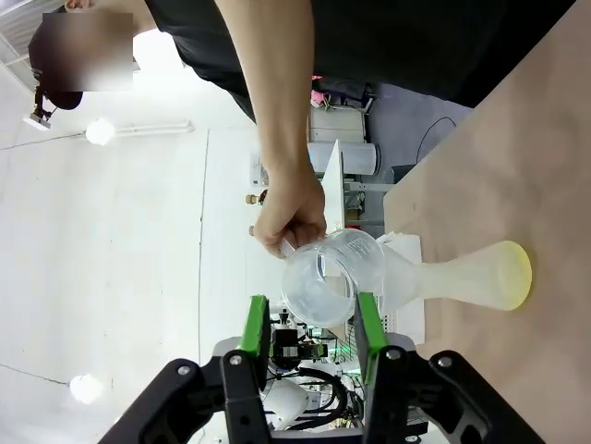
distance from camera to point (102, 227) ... 4.163 metres
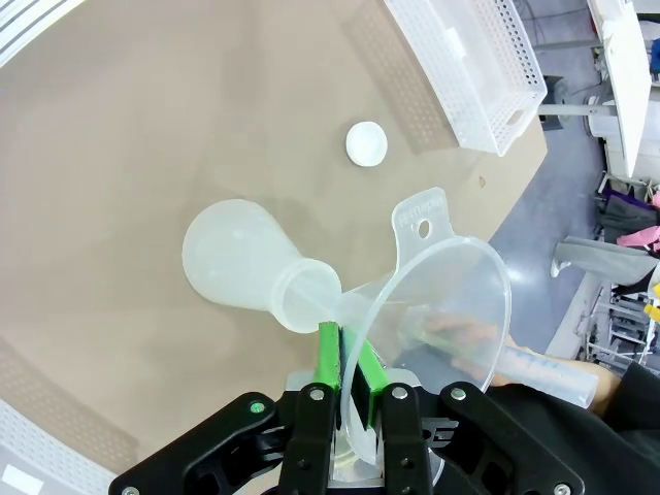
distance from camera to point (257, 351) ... 0.406 metres
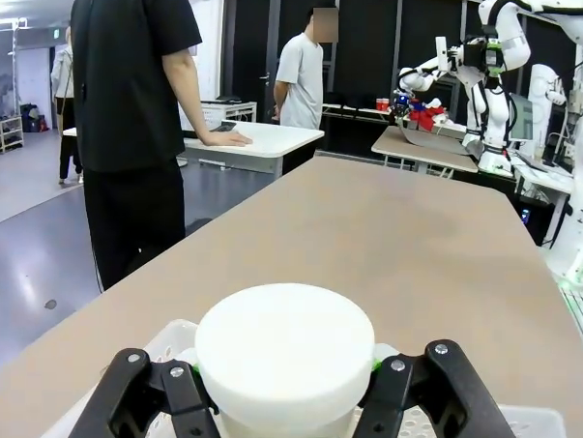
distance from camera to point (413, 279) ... 0.452 metres
